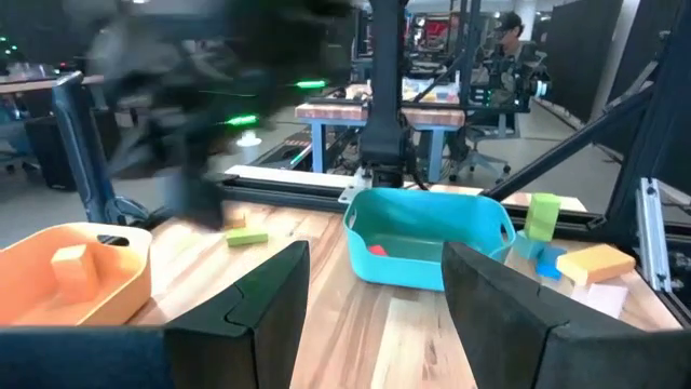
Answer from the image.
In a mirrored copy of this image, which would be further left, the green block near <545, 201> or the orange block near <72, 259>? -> the green block
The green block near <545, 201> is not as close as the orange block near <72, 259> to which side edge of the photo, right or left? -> left
